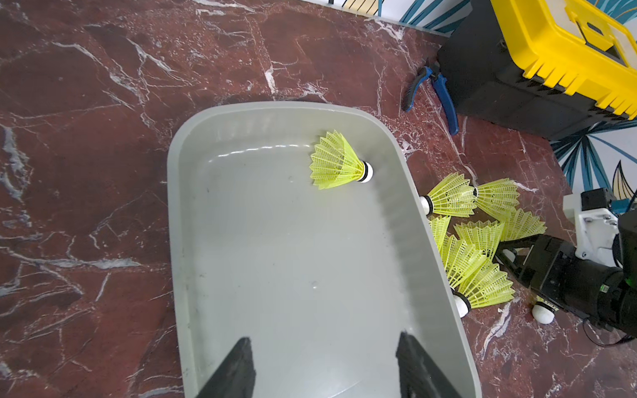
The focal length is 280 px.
the spot at pixel (598,395) distance from lens	43.0 cm
the spot at pixel (84,300) distance to camera	23.7 cm
farther from viewpoint the spot at pixel (401,34) vs the spot at pixel (292,170)	The spot at pixel (401,34)
camera proximity the spot at pixel (411,243) vs the spot at pixel (39,389)	The spot at pixel (39,389)
the spot at pixel (102,376) camera depth	22.7 cm
true distance the spot at pixel (84,300) to the spot at pixel (411,243)	32.2 cm
